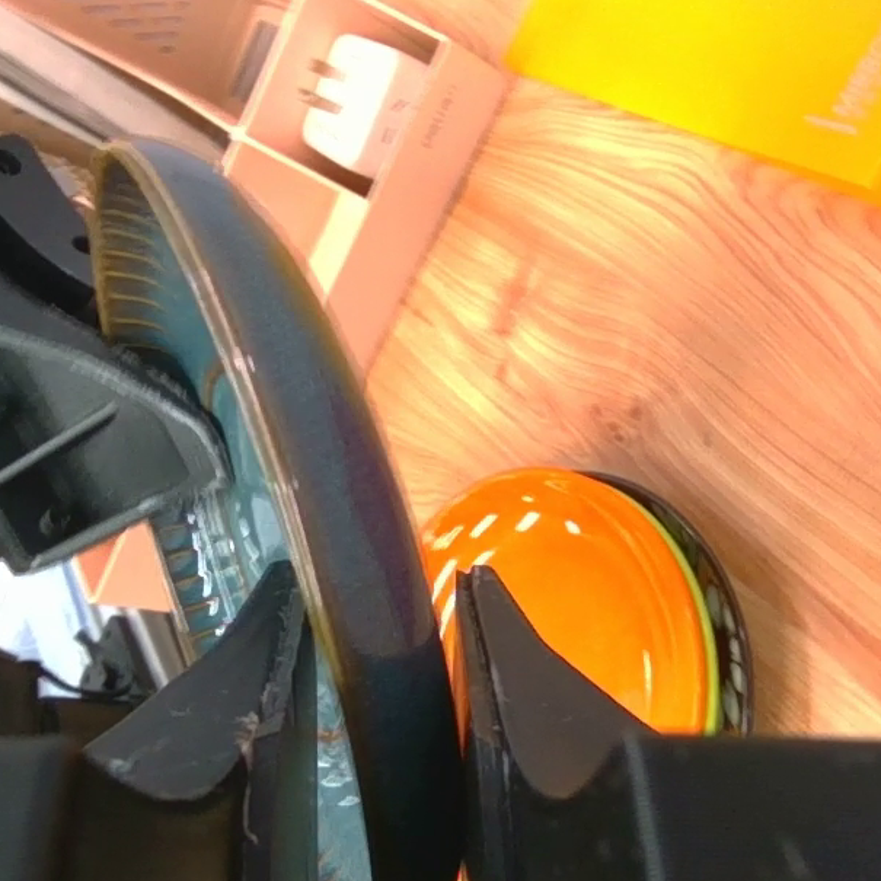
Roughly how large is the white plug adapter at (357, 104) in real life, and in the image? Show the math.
Actual size ~ 5.6 cm
Edges: (333, 161), (384, 45)
Size in pixels = sqrt((384 - 333)**2 + (161 - 45)**2) = 127 px
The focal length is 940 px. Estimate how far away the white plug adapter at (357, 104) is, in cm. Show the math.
Depth = focal length * actual size / size in pixels = 940 * 5.6 / 127 = 41.4 cm
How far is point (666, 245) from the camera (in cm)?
36.0
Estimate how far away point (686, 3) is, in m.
0.37
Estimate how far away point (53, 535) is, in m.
0.22
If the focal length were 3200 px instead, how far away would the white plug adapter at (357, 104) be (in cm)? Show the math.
Depth = focal length * actual size / size in pixels = 3200 * 5.6 / 127 = 141.1 cm
